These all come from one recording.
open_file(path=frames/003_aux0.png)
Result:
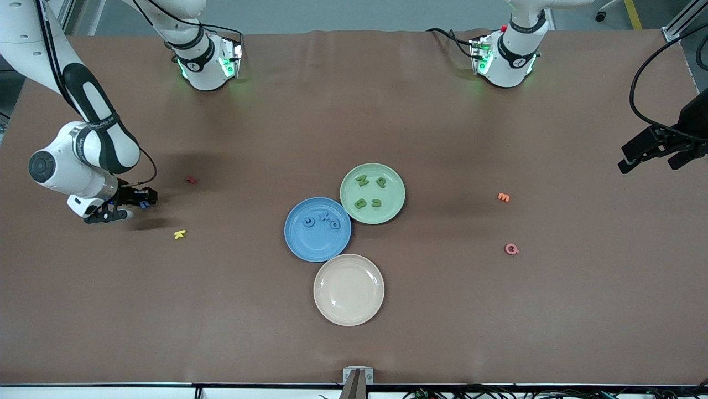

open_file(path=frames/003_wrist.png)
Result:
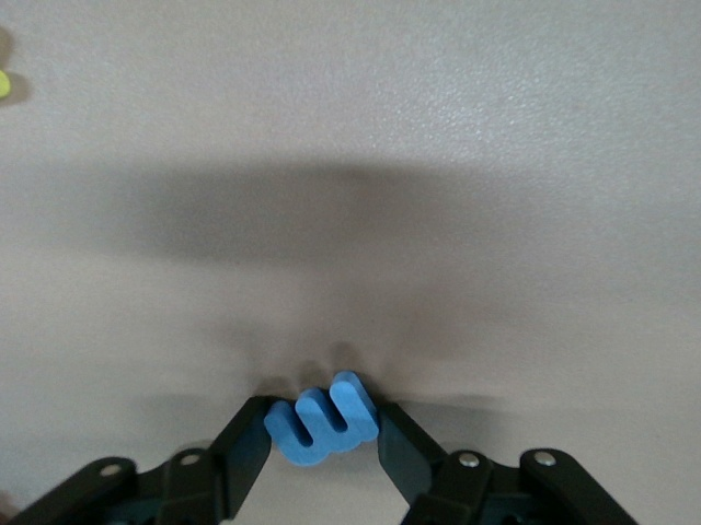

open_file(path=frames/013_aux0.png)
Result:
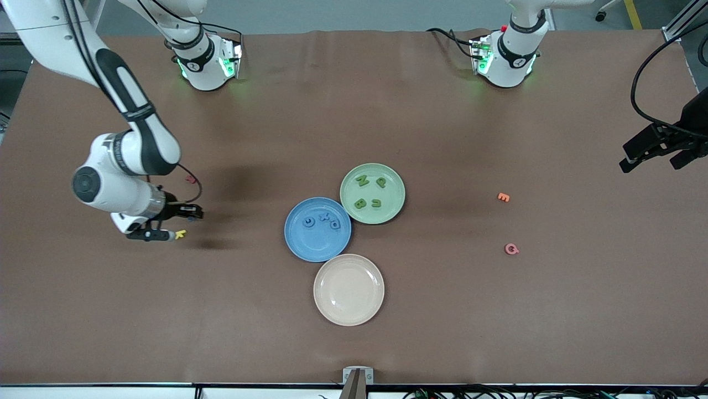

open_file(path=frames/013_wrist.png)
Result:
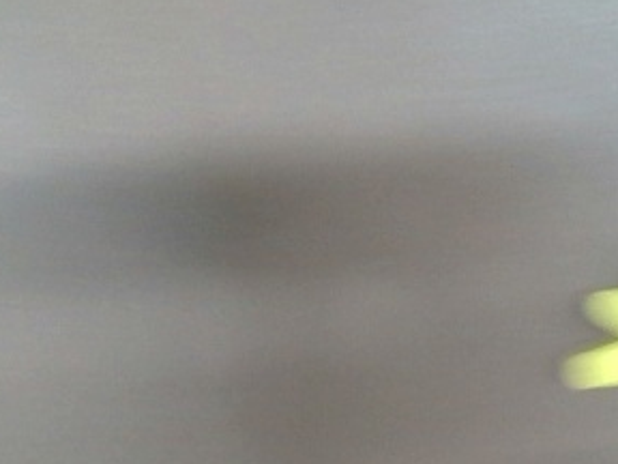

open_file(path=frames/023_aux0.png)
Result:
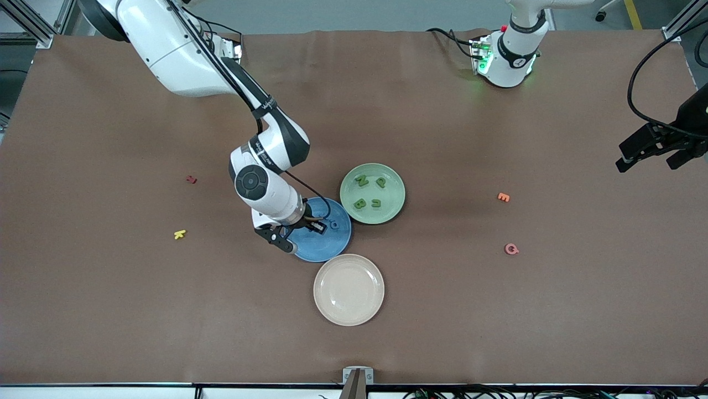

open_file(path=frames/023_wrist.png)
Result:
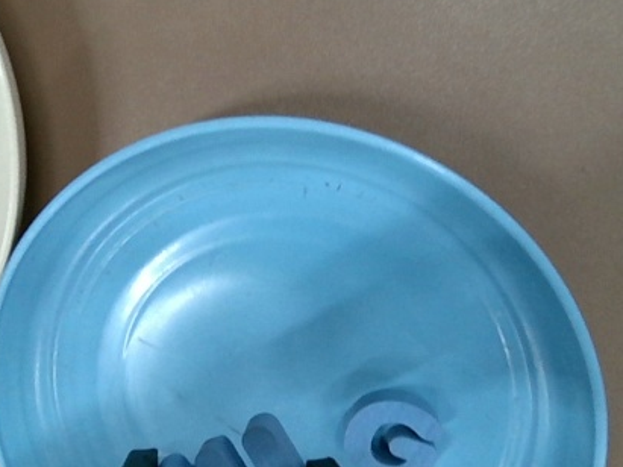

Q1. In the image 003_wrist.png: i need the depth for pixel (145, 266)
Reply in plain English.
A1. Roughly 142 millimetres from the viewpoint.

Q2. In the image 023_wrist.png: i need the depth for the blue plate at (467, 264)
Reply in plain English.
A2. Roughly 179 millimetres.

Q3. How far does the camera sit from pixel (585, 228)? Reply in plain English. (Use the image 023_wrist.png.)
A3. It's 184 millimetres away.

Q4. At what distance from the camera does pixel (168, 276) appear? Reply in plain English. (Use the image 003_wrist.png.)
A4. 142 millimetres from the camera.

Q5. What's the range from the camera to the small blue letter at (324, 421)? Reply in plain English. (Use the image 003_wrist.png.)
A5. 141 millimetres or so.

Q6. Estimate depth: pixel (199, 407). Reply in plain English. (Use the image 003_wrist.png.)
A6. Depth: 153 millimetres.

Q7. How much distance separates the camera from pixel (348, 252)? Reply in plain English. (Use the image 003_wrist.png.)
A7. Close to 135 millimetres.

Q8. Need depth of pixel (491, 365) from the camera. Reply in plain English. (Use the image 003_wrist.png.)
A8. The camera is 140 millimetres from pixel (491, 365).

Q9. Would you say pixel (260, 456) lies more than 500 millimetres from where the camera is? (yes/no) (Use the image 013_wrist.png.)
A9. no

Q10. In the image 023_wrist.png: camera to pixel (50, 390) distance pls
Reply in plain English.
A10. About 203 millimetres from the camera.

